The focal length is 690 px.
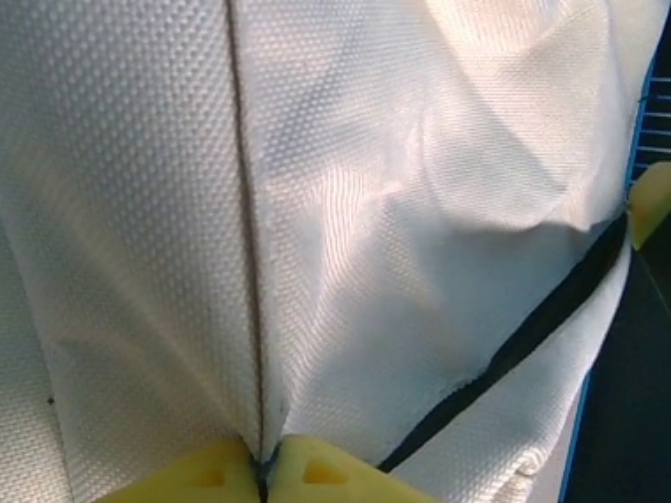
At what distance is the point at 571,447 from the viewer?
777 mm

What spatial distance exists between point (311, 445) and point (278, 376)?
10mm

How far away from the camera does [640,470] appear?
777 mm

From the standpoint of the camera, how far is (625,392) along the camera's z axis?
78.5 centimetres

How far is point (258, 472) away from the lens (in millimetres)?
80

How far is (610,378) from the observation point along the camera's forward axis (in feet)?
2.604

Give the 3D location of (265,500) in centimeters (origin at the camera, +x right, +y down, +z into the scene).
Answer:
(-0.8, 2.7, 7.4)

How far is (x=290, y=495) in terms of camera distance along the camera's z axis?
0.243ft

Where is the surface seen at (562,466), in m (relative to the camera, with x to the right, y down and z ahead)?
(0.233, 0.223, 0.752)

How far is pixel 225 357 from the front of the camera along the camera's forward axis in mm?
85

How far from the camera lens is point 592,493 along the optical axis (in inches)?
31.57

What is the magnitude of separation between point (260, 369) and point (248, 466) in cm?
1.2

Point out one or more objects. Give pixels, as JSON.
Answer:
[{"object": "backpack fabric", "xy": [396, 69]}]
